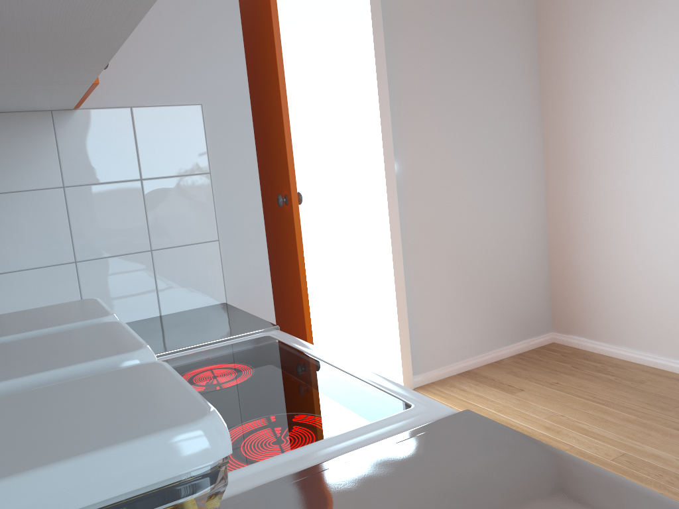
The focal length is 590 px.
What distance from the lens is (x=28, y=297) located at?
142cm

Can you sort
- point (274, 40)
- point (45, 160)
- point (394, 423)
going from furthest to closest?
point (274, 40) > point (45, 160) > point (394, 423)

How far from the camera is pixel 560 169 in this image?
3.44 m

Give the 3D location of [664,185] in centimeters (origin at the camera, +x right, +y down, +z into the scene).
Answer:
(170, -31, 292)

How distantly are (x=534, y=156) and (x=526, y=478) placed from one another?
10.4 feet

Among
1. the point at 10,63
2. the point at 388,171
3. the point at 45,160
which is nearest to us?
the point at 10,63

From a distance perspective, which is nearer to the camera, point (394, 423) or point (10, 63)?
point (394, 423)

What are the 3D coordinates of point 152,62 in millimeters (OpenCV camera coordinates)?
(-438, -480, 1522)

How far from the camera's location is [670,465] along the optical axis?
2.16 m

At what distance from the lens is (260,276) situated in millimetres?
1708

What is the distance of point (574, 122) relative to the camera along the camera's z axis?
3314 millimetres

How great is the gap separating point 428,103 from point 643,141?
110 cm

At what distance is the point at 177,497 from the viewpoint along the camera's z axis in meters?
0.19

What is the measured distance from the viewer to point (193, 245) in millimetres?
1602

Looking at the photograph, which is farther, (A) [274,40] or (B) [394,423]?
(A) [274,40]

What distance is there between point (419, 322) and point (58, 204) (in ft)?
7.05

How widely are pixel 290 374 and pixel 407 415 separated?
10.5 inches

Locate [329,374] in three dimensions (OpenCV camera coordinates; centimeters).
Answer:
(1, 21, 99)

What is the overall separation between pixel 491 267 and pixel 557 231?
20.0 inches

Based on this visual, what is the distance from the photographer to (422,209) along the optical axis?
10.2 feet

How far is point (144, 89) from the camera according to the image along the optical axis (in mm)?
1517

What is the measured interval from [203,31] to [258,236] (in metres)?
0.58

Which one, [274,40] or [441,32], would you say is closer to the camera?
[274,40]
